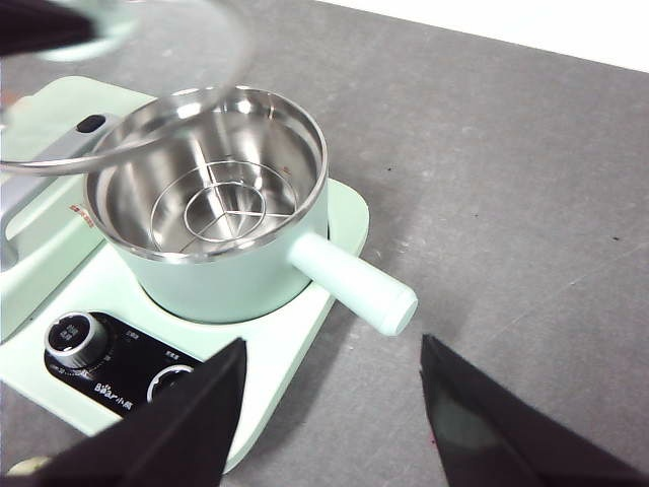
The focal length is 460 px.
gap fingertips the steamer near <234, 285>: 175 mm
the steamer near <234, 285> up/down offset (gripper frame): down by 57 mm
